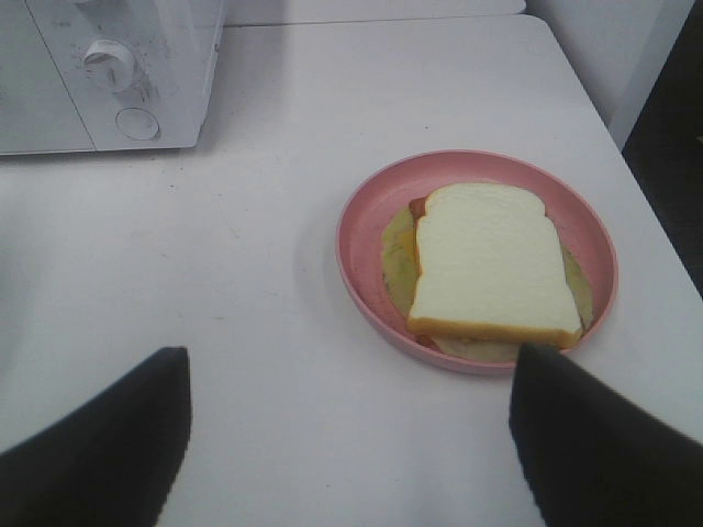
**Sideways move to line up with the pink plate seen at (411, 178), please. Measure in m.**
0.061m to the right

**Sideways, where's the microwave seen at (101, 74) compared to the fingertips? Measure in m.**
0.187m to the left

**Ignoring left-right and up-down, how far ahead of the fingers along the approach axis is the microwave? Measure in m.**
0.352m

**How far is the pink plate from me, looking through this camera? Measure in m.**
0.484m

